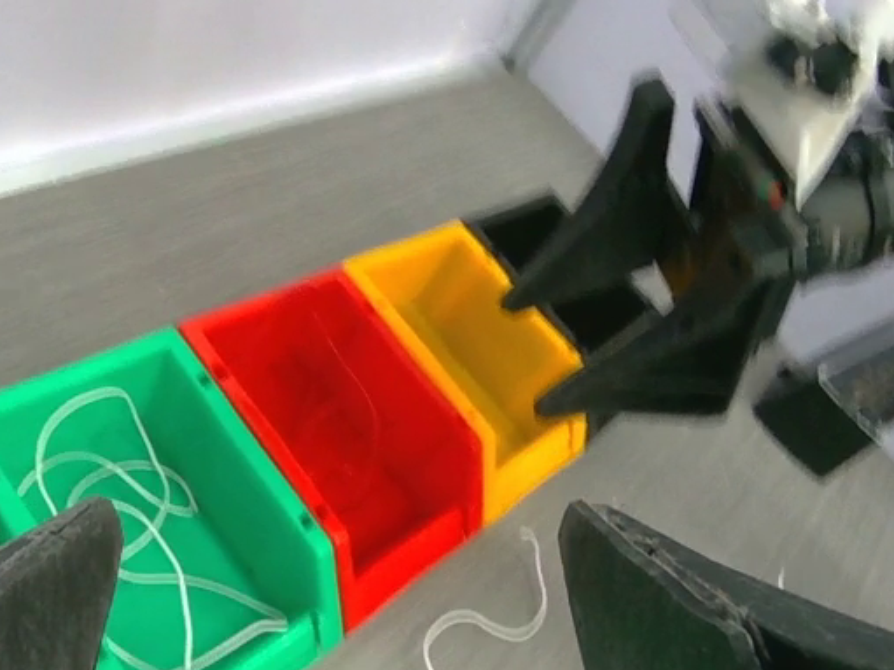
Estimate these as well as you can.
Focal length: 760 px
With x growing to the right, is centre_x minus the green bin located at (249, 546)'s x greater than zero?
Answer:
Yes
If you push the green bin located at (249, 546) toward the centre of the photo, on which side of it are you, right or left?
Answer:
Left
